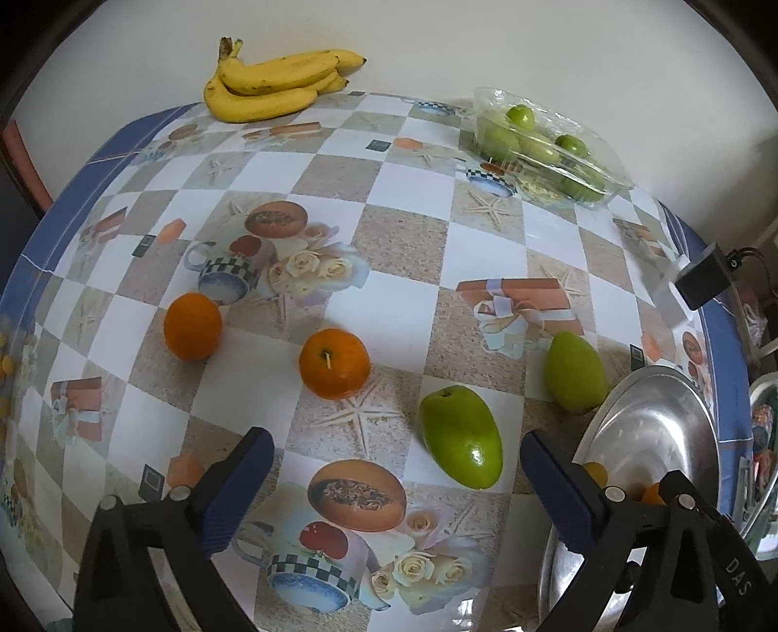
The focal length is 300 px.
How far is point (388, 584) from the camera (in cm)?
12.4
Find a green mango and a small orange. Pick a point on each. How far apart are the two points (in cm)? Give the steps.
Green mango: pixel (460, 430), depth ≈ 12.9 cm
Small orange: pixel (333, 359), depth ≈ 14.1 cm
Offset across the image ≈ 6.7 cm
Depth offset = 14.1 − 12.9 = 1.2 cm
Total distance = √(offset across the image² + depth offset²) = √(6.7² + 1.2²) = 6.8 cm
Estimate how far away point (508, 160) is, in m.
0.247
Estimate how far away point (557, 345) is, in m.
0.164
